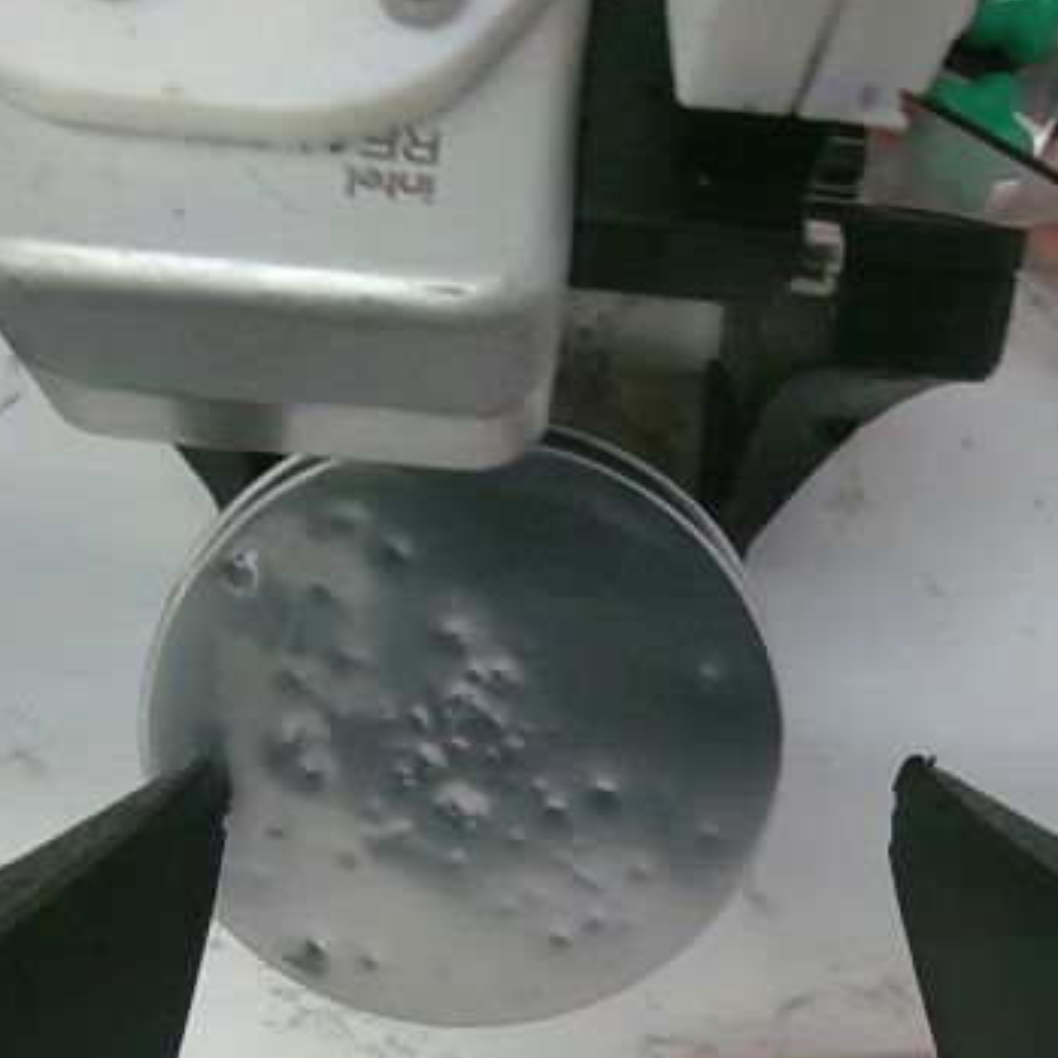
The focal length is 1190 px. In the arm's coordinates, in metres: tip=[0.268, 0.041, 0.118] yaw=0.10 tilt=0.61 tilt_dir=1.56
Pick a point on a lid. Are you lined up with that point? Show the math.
Lid: at (483, 692)
Where the gripper would land, going straight down: (548, 793)
Offset right in the image: about -0.009 m
Offset up in the image: about 0.014 m
Image right, in the arm's axes = (cos(yaw), sin(yaw)) = (cos(0.10), sin(0.10)) = (0.995, 0.100)
Image up, in the arm's axes = (-sin(yaw), cos(yaw)) = (-0.100, 0.995)
Move = offset right * image right + offset up * image up = -0.009 * (0.995, 0.100) + 0.014 * (-0.100, 0.995) = (-0.010, 0.013) m
Target = tip + move = (0.268, 0.041) + (-0.010, 0.013) = (0.258, 0.054) m
Distance to move = sqrt((-0.010)^2 + 0.013^2) = 0.016 m
Lined up (within 0.02 m)? 0.016 < 0.02, so yes
